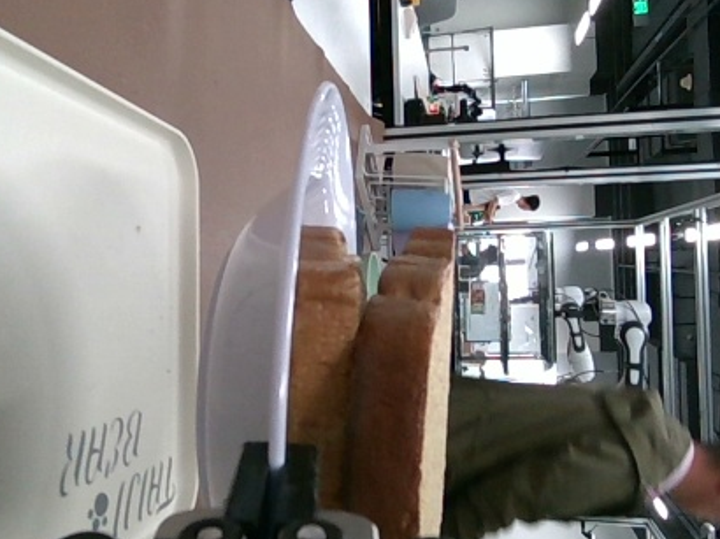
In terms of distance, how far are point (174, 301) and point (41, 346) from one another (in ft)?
0.475

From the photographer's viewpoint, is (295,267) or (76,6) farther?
(76,6)

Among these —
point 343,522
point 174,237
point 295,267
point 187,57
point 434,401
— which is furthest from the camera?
point 187,57

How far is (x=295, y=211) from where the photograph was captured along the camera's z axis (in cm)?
17.5

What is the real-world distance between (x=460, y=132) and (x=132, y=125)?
102.1cm

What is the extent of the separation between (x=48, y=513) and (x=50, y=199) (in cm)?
15.1

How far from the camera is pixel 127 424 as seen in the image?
0.392 m

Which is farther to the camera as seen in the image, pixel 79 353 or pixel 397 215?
pixel 397 215

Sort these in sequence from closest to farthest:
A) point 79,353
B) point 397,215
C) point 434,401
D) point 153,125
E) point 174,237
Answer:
1. point 434,401
2. point 79,353
3. point 153,125
4. point 174,237
5. point 397,215

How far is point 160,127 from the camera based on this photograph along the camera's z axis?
1.392ft

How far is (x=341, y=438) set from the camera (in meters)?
0.168

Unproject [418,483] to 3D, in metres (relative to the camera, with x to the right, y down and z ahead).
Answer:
(0.014, 0.050, 0.162)

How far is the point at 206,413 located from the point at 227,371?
0.015 metres

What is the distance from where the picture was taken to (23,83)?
0.304m

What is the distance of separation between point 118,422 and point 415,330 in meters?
0.269

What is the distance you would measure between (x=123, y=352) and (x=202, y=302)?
0.123 m

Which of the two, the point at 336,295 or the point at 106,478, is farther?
the point at 106,478

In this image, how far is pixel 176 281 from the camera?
1.507 ft

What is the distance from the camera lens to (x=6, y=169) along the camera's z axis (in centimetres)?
29.1

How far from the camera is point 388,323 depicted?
0.574ft

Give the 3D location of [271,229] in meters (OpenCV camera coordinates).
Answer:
(-0.024, -0.011, 0.186)

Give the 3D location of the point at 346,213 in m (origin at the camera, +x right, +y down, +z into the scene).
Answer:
(-0.006, -0.026, 0.308)

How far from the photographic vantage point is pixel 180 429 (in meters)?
0.461
